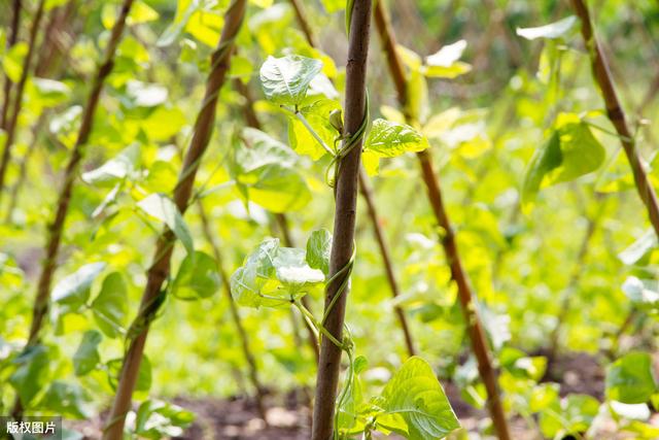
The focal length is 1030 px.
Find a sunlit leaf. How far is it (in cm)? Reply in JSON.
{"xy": [563, 156], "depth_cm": 151.8}
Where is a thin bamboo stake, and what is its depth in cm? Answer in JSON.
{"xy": [234, 311], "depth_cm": 238.2}
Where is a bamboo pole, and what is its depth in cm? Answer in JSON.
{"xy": [279, 217], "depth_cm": 222.7}
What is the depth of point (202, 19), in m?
1.57
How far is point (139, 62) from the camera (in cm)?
177.6
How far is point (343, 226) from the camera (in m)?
1.23
